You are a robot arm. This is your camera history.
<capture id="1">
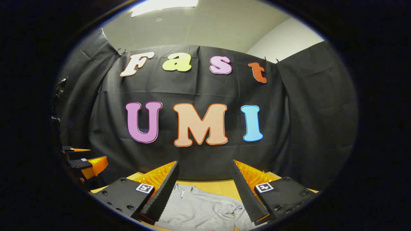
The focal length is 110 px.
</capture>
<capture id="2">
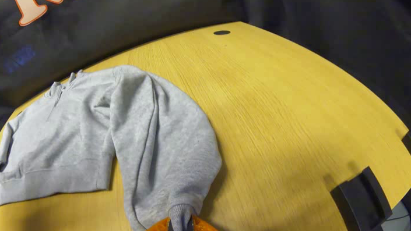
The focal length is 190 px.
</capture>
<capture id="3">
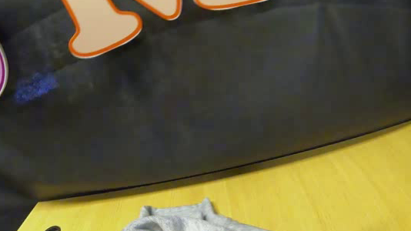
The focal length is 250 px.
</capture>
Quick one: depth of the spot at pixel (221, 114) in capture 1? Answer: 716 mm
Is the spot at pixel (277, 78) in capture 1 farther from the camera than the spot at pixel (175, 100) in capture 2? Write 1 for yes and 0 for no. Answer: 1
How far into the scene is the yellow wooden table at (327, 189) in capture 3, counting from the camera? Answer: 392 mm
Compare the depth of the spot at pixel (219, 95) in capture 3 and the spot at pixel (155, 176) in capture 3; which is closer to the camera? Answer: The spot at pixel (219, 95) in capture 3
